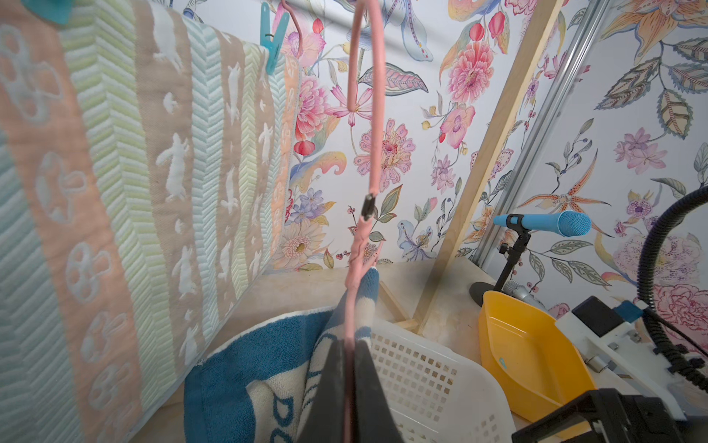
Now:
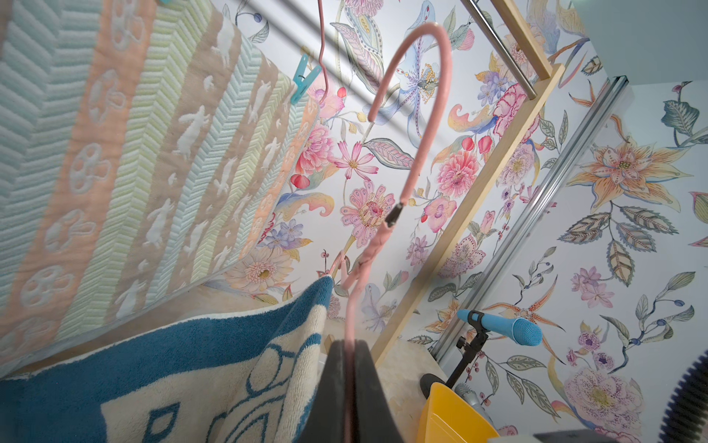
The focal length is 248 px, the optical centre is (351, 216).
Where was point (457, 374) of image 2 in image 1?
[504, 276]
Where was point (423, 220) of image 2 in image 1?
[441, 140]
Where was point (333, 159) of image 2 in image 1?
[331, 110]
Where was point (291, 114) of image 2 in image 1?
[272, 87]
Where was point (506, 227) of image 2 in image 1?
[532, 114]
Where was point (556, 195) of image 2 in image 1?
[588, 56]
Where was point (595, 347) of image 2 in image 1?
[646, 212]
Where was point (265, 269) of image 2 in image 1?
[300, 243]
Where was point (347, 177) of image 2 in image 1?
[352, 124]
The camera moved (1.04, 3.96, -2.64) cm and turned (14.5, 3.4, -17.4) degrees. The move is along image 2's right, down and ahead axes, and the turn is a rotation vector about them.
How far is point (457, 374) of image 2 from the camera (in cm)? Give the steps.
In image 1: (504, 276)
Lens distortion: small, but non-square pixels can throw off triangulation
Depth by eye ≈ 60.0 cm
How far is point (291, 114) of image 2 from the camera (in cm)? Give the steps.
In image 1: (272, 87)
Lens distortion: small, but non-square pixels can throw off triangulation
Depth by eye ≈ 32.7 cm
